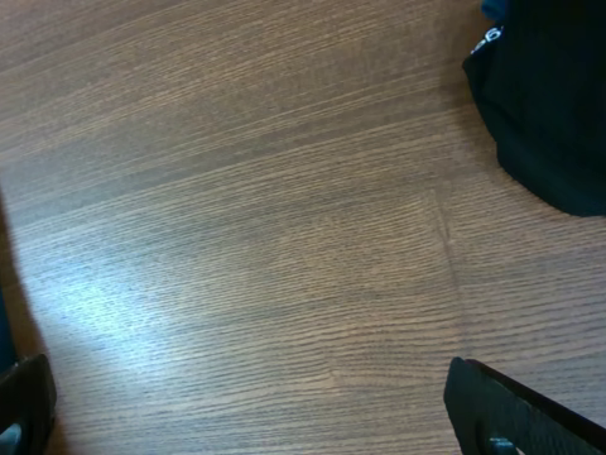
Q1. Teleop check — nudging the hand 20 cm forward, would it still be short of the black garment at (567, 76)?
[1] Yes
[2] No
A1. [2]

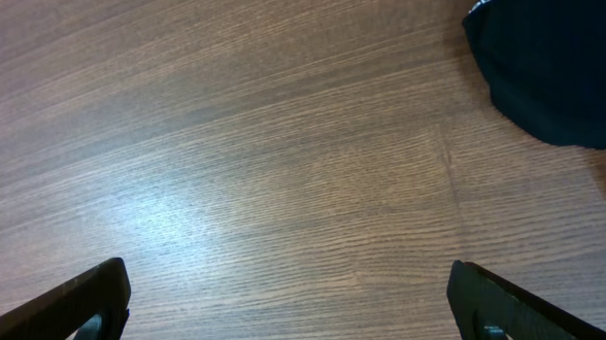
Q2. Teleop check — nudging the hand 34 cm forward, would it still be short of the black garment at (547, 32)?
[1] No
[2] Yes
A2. [1]

